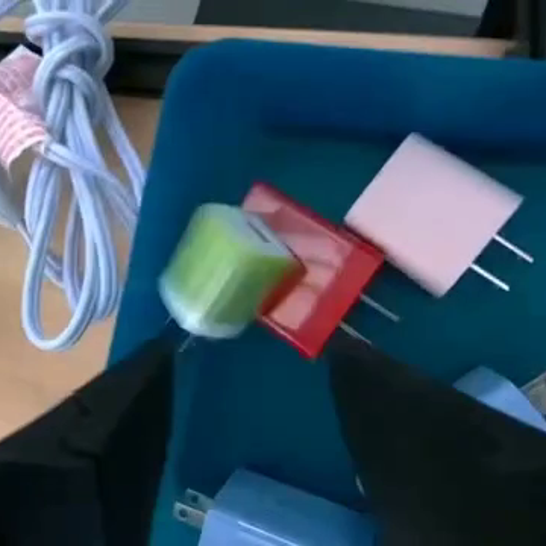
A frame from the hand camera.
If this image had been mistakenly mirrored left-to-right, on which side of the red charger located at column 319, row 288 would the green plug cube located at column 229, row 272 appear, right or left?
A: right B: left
A: right
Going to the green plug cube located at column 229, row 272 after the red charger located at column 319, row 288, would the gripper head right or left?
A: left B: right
A: left
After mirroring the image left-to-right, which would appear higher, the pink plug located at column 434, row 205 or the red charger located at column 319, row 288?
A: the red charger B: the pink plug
B: the pink plug
